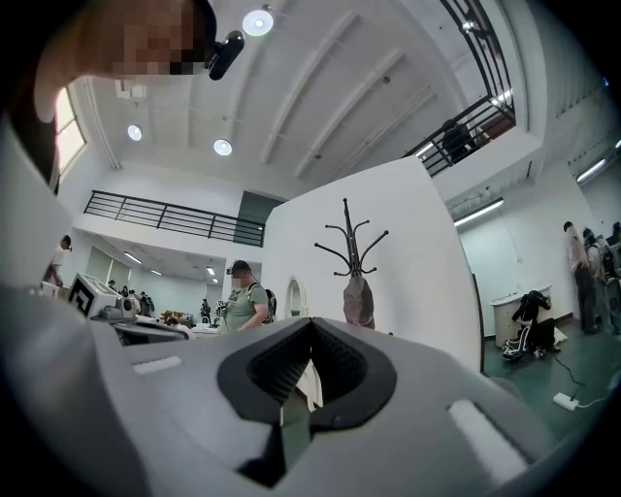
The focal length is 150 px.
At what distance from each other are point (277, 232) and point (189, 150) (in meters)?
5.255

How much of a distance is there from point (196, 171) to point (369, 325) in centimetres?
645.5

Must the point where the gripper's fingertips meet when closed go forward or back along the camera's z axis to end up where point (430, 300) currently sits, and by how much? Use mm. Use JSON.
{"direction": "forward", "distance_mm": 480}

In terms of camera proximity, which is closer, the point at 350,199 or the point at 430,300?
the point at 430,300

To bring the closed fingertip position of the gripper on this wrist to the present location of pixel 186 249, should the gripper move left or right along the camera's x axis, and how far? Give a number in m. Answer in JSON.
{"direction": "left", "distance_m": 3.382}

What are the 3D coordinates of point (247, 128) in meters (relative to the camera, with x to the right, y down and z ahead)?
(-2.146, -3.921, 3.854)

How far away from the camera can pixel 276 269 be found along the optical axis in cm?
277.4

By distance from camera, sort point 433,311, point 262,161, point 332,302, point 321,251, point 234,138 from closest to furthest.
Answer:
point 433,311 → point 332,302 → point 321,251 → point 234,138 → point 262,161

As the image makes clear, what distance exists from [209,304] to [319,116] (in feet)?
27.593

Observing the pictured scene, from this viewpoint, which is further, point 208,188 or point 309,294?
point 208,188

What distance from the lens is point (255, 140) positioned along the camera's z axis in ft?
14.115

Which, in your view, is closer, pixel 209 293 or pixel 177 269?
pixel 177 269

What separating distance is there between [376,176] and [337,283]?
95.0cm

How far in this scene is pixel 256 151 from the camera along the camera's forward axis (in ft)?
15.522

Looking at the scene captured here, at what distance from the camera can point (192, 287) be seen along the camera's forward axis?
5373 mm

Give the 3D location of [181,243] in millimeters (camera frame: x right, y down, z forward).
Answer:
(-3556, -96, 3212)

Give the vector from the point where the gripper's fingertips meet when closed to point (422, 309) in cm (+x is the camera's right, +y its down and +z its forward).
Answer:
(56.4, 26.4, 50.1)

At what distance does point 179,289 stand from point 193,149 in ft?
19.268

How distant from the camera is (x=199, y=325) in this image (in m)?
3.021

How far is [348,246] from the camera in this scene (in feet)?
2.549

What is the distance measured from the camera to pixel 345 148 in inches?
180.85

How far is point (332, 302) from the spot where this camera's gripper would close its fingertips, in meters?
1.237

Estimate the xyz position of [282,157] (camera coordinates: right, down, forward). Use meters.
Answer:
(-1.167, -3.489, 5.175)

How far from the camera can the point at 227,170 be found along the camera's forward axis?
4744 millimetres

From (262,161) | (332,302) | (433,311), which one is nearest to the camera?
(433,311)

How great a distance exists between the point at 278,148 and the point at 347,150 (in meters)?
2.533

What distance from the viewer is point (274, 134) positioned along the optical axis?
416.0cm
